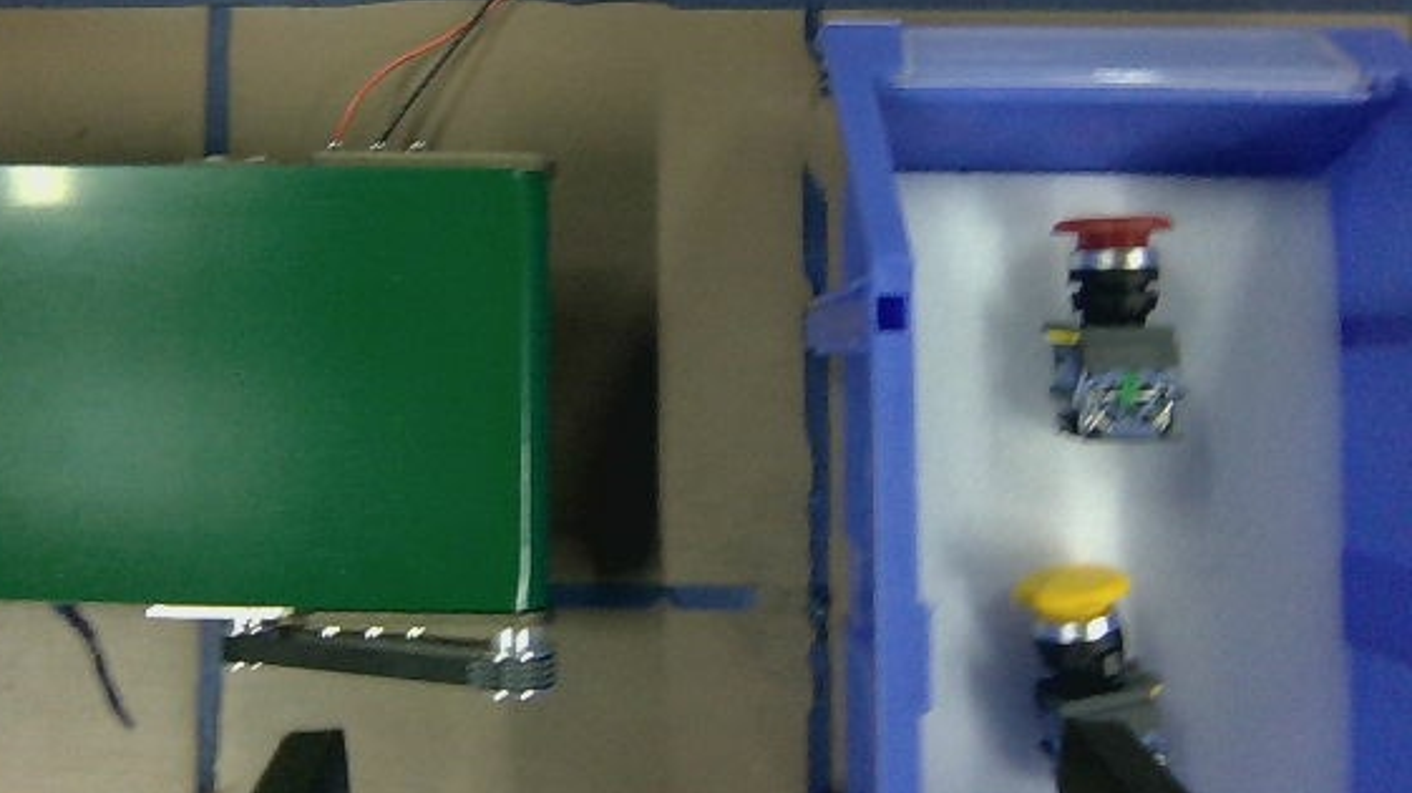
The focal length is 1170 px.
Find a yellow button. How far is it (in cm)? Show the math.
Position in the image: (1086, 590)
Edge pixels: (1018, 599), (1128, 587)
Size in the image = sqrt((1128 - 1018)**2 + (599 - 587)**2) = 111 px
Actual size ~ 3.6 cm
Depth = focal length * actual size / size in the image = 1170 * 3.6 / 111 = 37.9 cm
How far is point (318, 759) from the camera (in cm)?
13.6
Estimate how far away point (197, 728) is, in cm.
46.6
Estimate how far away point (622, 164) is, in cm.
46.5
